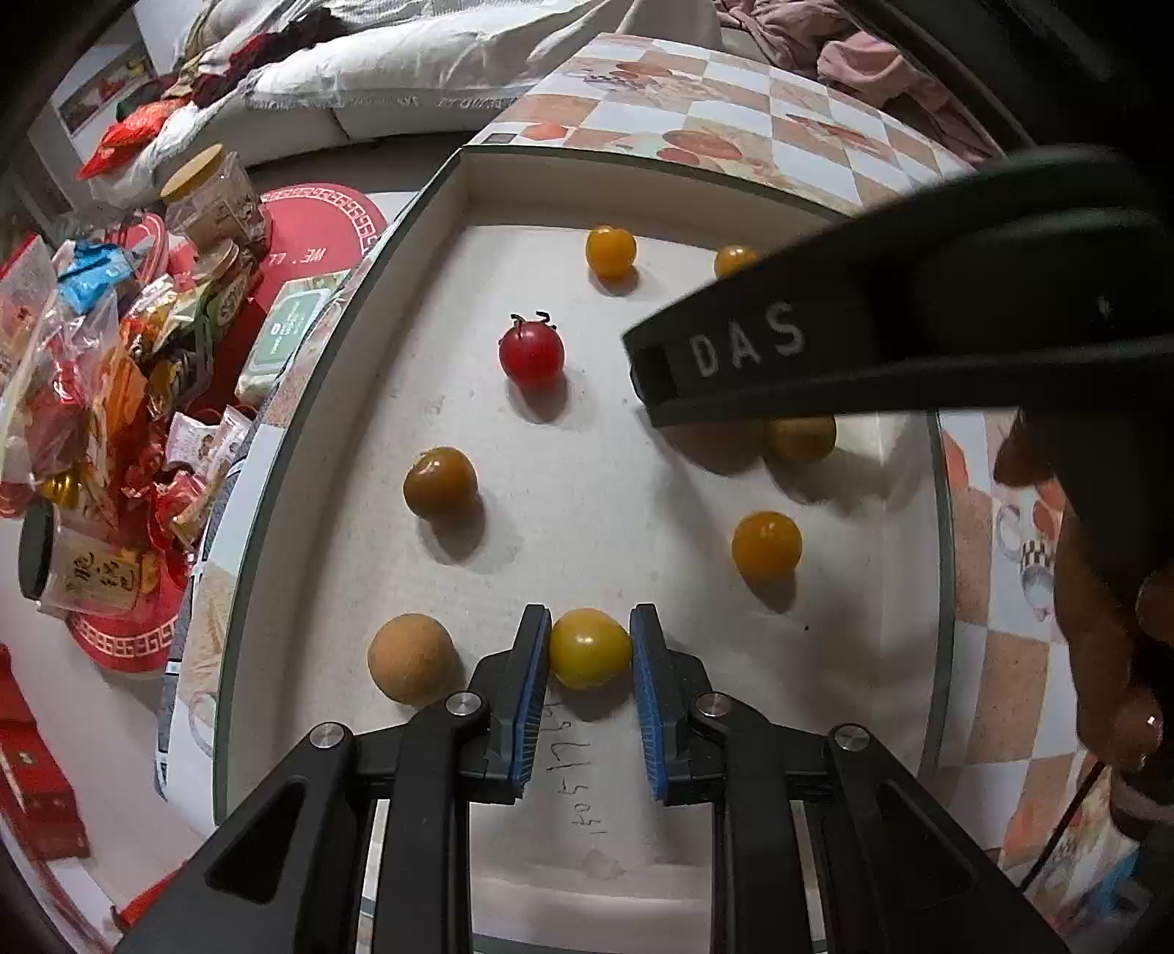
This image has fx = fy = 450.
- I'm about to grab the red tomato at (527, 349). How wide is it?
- I'd estimate 0.021 metres.
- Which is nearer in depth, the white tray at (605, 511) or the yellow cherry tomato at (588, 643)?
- Closer: the yellow cherry tomato
